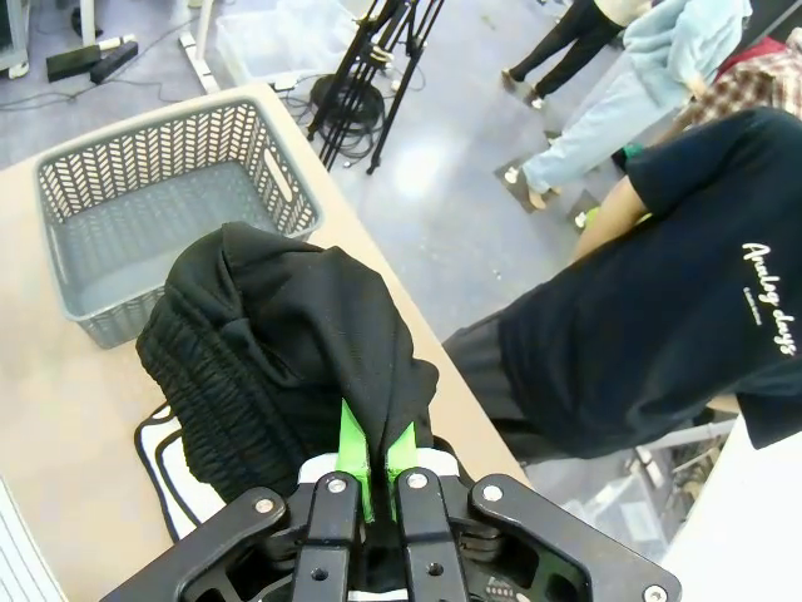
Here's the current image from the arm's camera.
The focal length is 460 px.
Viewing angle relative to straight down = 33°
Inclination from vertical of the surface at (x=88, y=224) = 89°
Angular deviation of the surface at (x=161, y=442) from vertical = 51°
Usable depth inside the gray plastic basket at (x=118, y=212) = 4.5 inches
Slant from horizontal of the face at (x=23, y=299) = 0°
